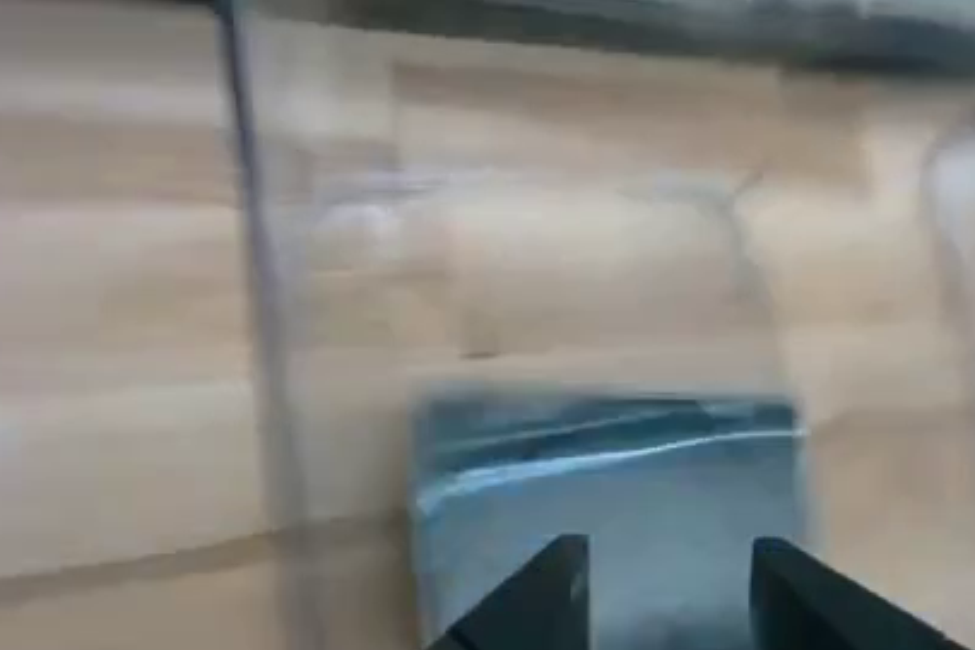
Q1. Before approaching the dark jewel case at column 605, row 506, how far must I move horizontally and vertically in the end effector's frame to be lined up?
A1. left 11 millimetres and down 36 millimetres

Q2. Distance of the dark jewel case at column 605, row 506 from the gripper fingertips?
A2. 106 millimetres

